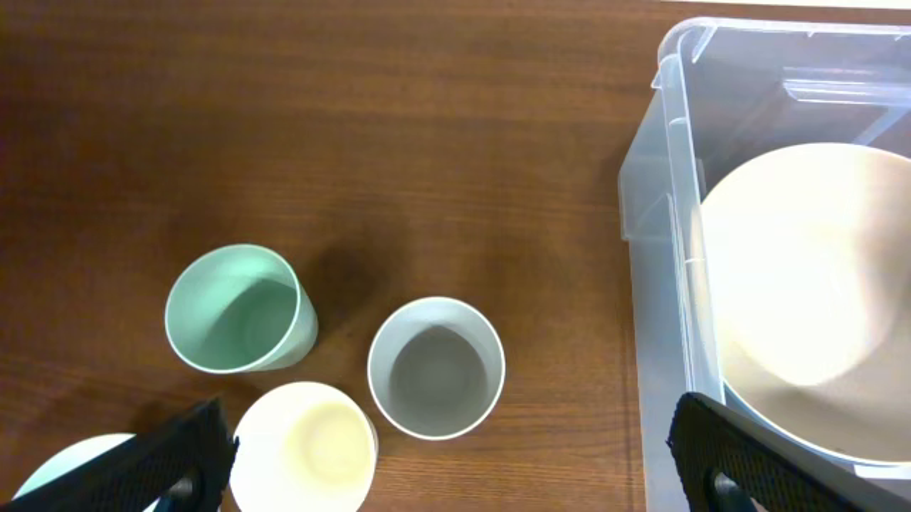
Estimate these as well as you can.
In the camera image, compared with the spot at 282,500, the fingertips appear higher.
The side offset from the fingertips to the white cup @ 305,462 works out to 10 centimeters left.
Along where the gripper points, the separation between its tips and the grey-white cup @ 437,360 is 20 centimeters.
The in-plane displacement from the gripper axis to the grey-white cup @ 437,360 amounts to 1 centimeter left and 14 centimeters down.
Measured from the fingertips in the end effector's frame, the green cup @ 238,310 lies 16 centimeters left, 11 centimeters down and 21 centimeters forward.
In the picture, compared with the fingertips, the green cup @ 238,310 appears higher.
